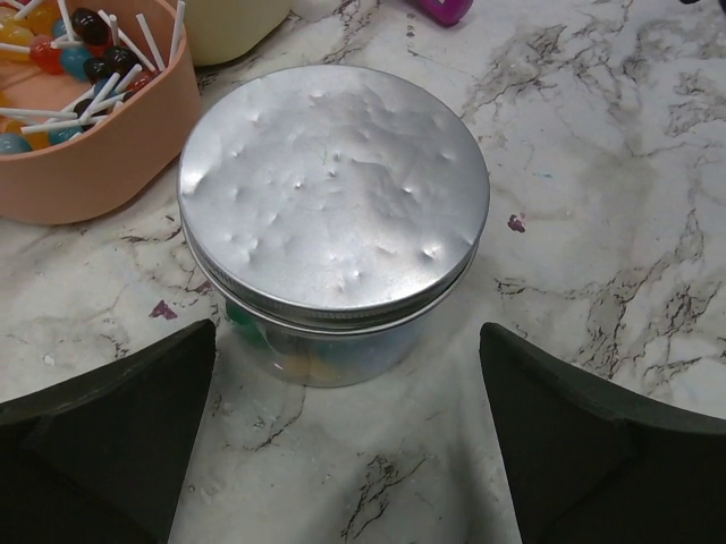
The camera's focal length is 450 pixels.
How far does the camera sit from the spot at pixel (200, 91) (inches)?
8.6 inches.

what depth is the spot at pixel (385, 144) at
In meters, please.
0.124 meters.

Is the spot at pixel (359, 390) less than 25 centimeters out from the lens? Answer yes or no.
Yes.

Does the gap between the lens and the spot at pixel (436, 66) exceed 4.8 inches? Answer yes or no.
Yes.

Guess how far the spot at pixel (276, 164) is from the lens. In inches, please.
4.6 inches.

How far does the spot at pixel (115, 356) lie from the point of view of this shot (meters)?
0.154 meters.

